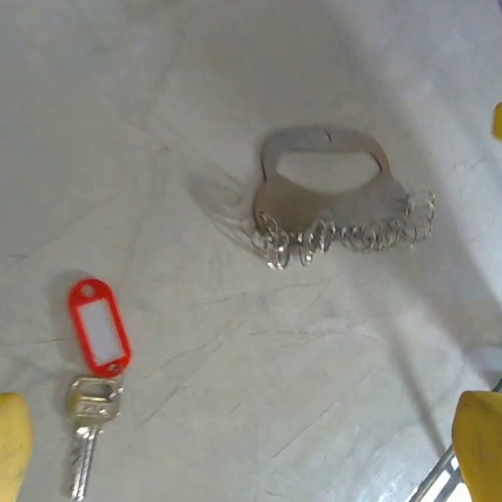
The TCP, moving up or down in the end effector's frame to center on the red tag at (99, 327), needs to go 6 centimeters down.
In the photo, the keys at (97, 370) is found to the left of the gripper.
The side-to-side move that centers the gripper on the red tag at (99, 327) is 7 centimeters left.
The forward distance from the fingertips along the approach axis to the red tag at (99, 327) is 11 centimeters.
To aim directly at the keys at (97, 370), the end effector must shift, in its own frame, down.
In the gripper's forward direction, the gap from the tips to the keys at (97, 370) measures 10 centimeters.
